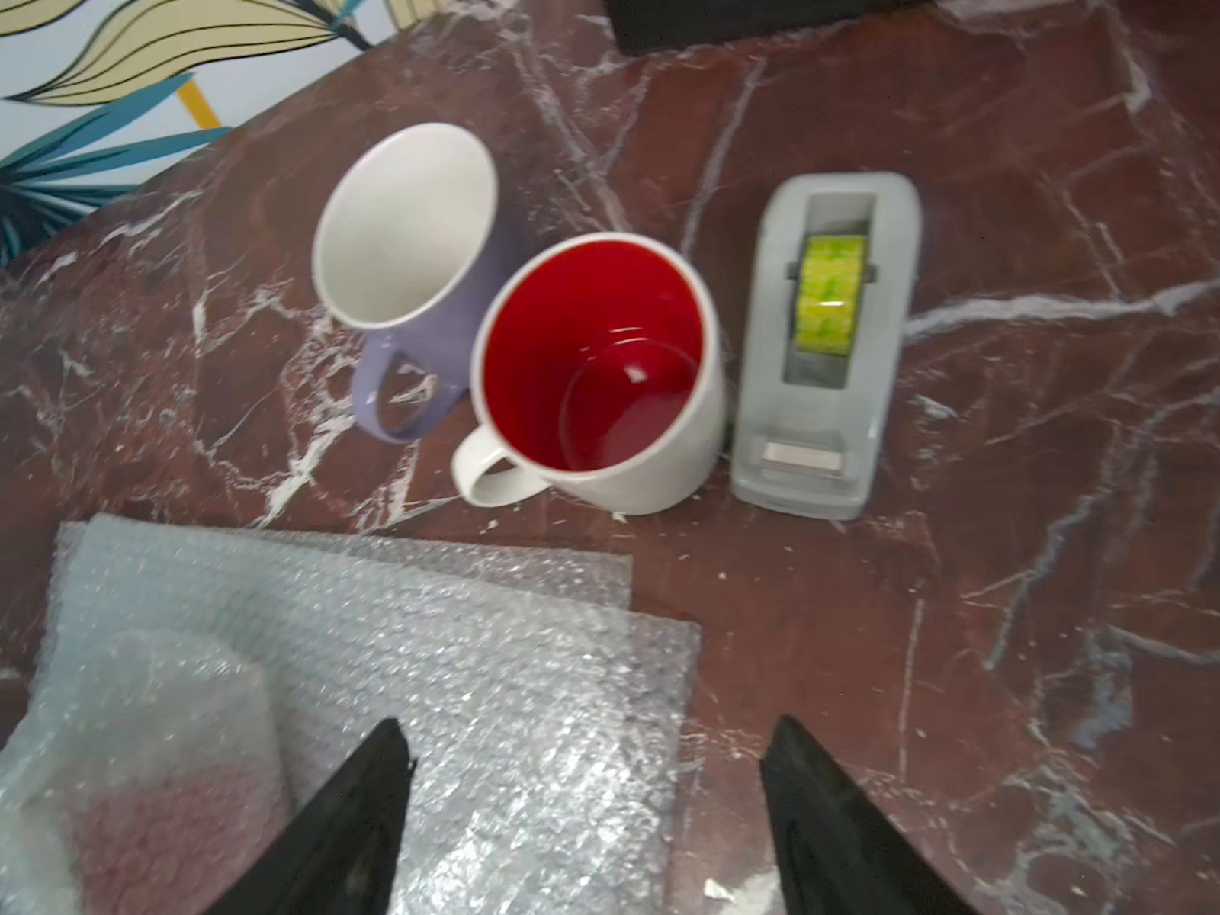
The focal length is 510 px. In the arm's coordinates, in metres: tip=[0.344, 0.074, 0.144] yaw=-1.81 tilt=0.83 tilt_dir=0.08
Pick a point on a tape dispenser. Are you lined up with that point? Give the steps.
Tape dispenser: at (826, 340)
Going straight down, the gripper lands at: (684, 683)
Error right in the image ≈ 0.062 m
Error up in the image ≈ 0.110 m
Image right, in the arm's axes = (cos(yaw), sin(yaw)) = (cos(-1.81), sin(-1.81)) = (-0.237, -0.972)
Image up, in the arm's axes = (-sin(yaw), cos(yaw)) = (0.972, -0.237)
Move = error right * image right + error up * image up = 0.062 * (-0.237, -0.972) + 0.110 * (0.972, -0.237) = (0.092, -0.086) m
New position = tip + move = (0.344, 0.074) + (0.092, -0.086) = (0.436, -0.012) m
Length of the move = sqrt(0.092^2 + (-0.086)^2) = 0.126 m
Lined up (within 0.02 m)? 0.126 >= 0.02, so no
